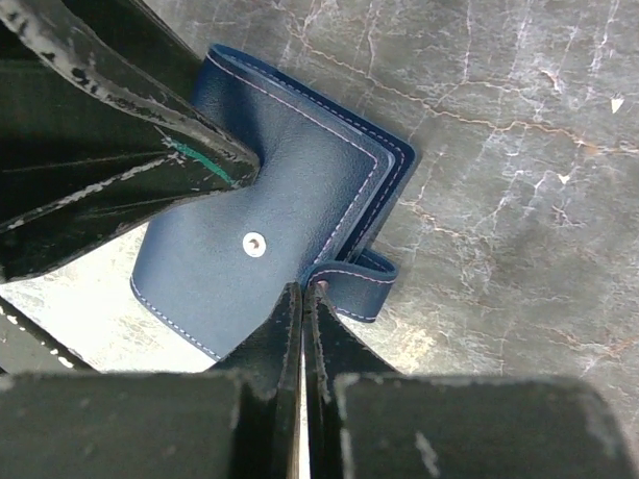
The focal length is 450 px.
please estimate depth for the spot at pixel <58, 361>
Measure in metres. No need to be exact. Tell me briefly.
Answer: 0.24 metres from the camera.
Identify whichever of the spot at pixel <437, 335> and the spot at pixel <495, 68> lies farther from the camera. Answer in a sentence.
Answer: The spot at pixel <437, 335> is the farther one.
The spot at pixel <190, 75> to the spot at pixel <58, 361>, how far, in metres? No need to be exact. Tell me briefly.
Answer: Estimated: 0.18 metres.
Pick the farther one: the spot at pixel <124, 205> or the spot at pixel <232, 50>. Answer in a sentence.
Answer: The spot at pixel <232, 50> is farther.
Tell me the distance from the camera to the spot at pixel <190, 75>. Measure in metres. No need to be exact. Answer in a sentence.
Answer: It's 0.15 metres away.
